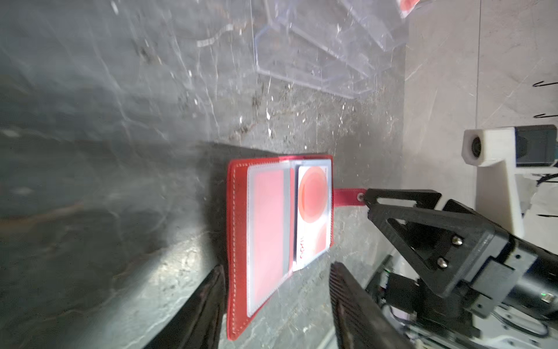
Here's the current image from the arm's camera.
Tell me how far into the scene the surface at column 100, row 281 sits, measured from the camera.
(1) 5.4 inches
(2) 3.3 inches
(2) 3.3 inches
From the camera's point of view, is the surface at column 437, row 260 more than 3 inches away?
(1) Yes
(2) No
(1) Yes
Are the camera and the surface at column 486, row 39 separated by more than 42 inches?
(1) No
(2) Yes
(1) No
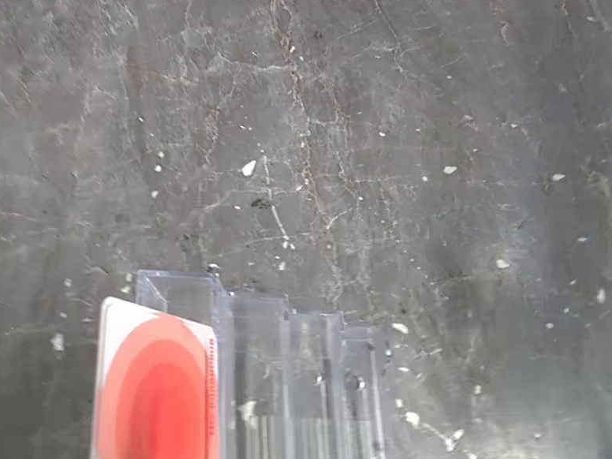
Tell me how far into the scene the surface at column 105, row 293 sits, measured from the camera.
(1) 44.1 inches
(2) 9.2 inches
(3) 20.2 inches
(2) 9.2 inches
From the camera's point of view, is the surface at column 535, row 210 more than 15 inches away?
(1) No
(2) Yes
(1) No
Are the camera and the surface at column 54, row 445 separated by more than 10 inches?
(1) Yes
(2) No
(2) No
